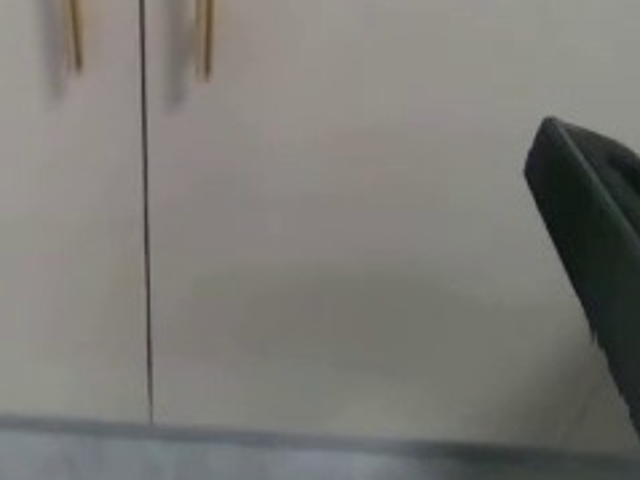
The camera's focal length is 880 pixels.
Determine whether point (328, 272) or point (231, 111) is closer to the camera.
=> Point (231, 111)
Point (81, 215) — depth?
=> About 65.8 cm
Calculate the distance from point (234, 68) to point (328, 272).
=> About 21.9 cm
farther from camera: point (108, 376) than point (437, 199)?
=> Yes
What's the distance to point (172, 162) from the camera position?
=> About 62.8 cm
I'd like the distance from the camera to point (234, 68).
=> About 57.3 cm
